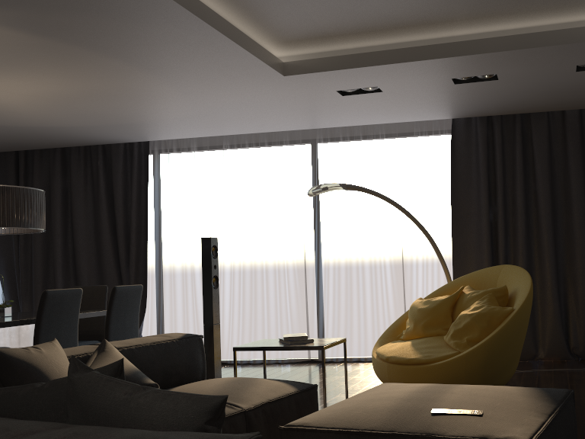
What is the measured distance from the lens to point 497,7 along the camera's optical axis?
4.26 meters

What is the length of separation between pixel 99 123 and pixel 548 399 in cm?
515

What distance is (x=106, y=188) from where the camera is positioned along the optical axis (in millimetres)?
8037

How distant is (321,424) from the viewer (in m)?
2.73

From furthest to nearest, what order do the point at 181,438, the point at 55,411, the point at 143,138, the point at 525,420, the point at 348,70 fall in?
the point at 143,138 > the point at 348,70 > the point at 525,420 > the point at 55,411 > the point at 181,438

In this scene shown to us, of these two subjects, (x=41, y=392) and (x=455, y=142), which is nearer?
(x=41, y=392)

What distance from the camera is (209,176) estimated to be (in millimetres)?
7903

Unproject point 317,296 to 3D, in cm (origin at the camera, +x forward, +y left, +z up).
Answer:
(741, -28, -84)

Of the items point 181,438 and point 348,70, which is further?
point 348,70

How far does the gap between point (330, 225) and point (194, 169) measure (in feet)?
5.70

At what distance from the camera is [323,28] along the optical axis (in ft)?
15.4

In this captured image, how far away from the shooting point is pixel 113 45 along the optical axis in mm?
4502

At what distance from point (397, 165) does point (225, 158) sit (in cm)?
197

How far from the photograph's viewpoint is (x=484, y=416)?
2.55m

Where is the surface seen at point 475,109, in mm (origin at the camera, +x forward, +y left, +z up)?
(6265, -1749, 1058)

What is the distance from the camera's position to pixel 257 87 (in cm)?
548

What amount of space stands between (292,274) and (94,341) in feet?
7.44

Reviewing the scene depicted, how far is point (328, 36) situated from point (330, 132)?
2.74 metres

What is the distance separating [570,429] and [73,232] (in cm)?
646

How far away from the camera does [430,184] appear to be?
23.7 ft

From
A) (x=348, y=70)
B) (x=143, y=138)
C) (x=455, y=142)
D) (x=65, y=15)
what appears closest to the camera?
(x=65, y=15)

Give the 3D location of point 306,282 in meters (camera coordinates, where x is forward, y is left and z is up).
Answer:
(7.49, -0.16, -0.70)

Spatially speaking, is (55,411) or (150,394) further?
(55,411)
